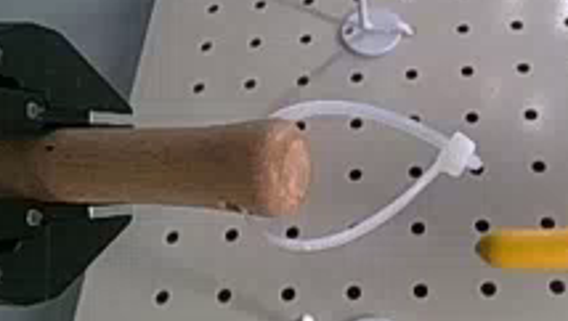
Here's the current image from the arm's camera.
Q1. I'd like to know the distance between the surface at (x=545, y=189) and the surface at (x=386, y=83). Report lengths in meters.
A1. 0.098

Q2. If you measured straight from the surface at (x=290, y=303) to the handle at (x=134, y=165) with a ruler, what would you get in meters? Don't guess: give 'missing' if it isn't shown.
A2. 0.156

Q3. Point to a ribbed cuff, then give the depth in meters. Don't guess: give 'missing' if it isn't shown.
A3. missing

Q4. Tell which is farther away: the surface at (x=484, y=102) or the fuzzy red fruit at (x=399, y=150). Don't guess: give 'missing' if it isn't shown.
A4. missing

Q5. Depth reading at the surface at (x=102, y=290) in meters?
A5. 0.276

